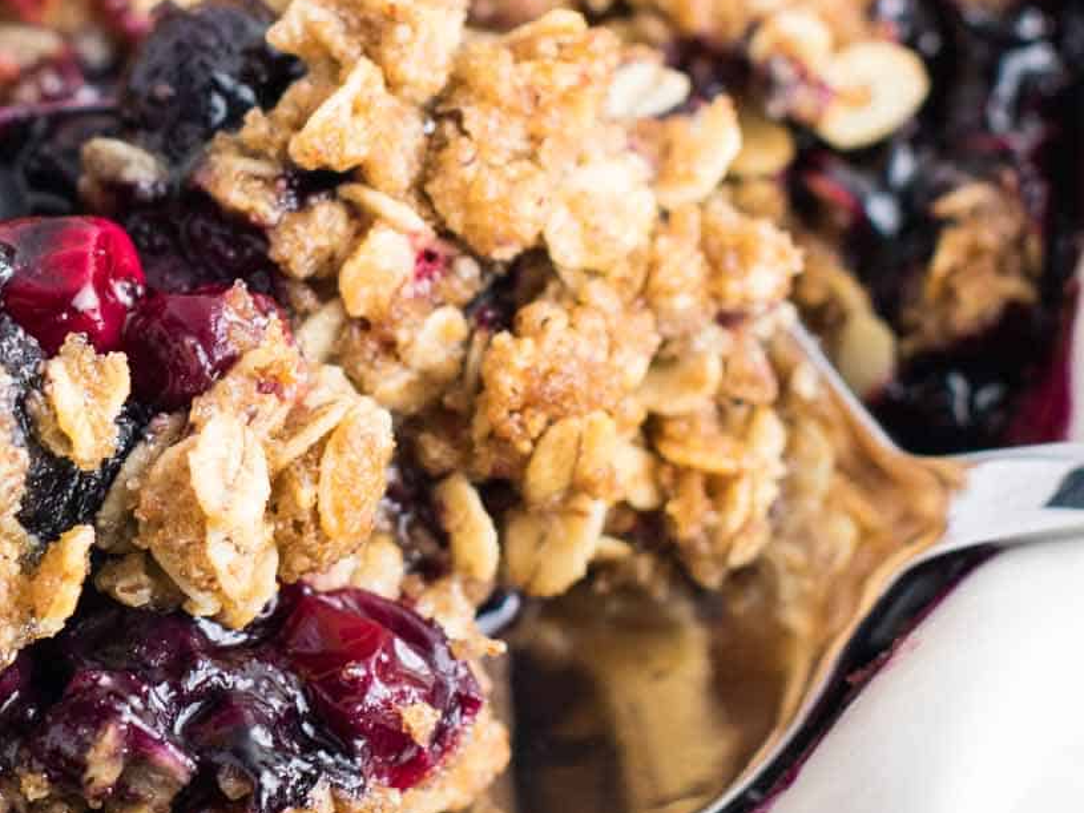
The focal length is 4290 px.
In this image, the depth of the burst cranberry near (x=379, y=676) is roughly 0.251 metres.
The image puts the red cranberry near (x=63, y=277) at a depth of 0.252 metres.
